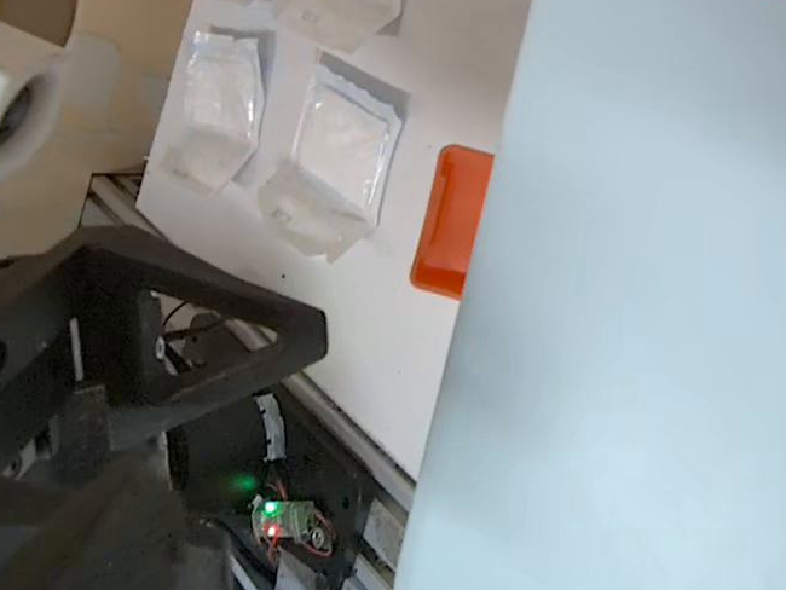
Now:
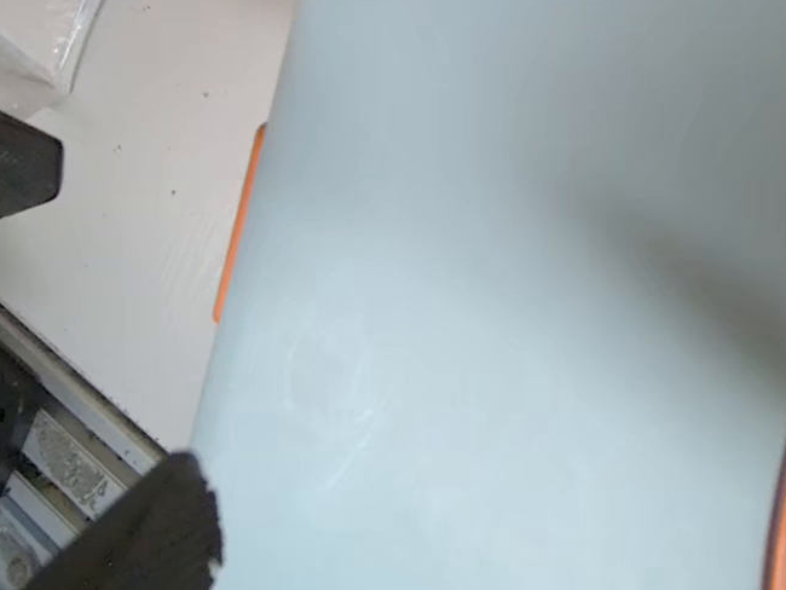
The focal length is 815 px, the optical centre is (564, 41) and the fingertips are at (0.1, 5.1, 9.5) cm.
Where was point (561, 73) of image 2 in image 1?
[732, 159]
